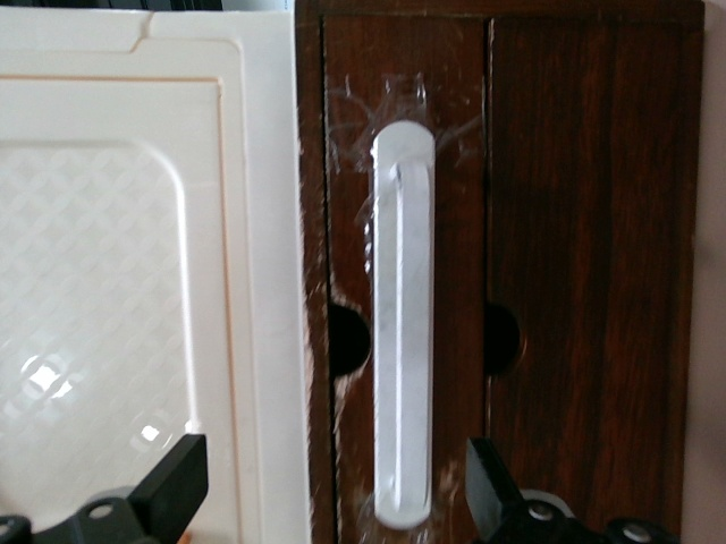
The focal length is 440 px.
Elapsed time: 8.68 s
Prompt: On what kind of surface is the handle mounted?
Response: The handle is mounted on a dark brown wooden surface.

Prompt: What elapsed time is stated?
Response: The stated elapsed time is 8.68 s.

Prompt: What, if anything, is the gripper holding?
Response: The gripper is not holding anything.

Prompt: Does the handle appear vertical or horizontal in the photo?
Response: The handle appears vertical in the photo.

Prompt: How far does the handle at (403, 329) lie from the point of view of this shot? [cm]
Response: It's roughly 21.8 cm from the lens.

